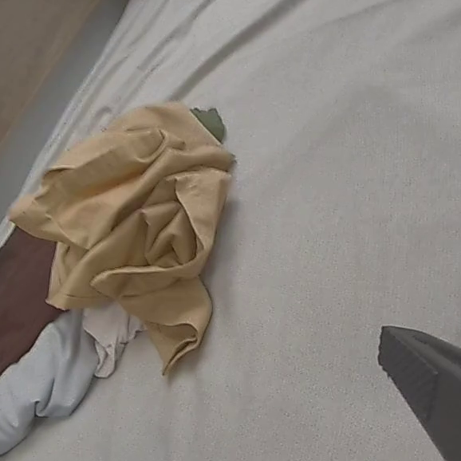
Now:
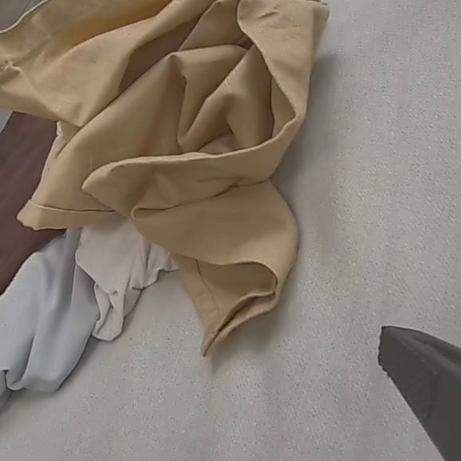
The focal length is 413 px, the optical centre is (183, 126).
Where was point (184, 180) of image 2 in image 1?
[149, 279]
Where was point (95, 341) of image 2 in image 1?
[96, 378]
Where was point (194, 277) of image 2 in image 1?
[155, 333]
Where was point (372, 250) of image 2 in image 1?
[246, 316]
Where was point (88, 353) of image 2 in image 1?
[92, 386]
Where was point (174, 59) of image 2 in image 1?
[141, 213]
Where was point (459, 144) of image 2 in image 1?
[290, 261]
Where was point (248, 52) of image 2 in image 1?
[181, 211]
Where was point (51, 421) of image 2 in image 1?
[68, 435]
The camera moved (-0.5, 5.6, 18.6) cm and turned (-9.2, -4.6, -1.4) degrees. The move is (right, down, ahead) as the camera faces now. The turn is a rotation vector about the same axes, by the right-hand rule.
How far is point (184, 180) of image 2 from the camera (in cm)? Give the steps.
Same point in image 1: (149, 279)
Lens distortion: too large to triangulate
Estimated depth ~ 21.7 cm
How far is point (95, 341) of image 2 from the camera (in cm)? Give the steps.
Same point in image 1: (96, 378)
Lens distortion: too large to triangulate
Estimated depth ~ 27.4 cm
